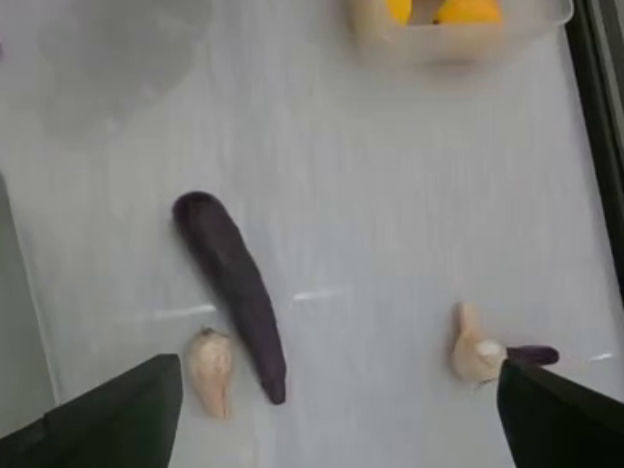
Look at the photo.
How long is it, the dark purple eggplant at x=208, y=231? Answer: Around 5.8 inches long.
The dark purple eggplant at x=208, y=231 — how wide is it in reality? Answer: I'd say 1.2 inches.
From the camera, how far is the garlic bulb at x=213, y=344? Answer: Somewhere near 14.1 inches.
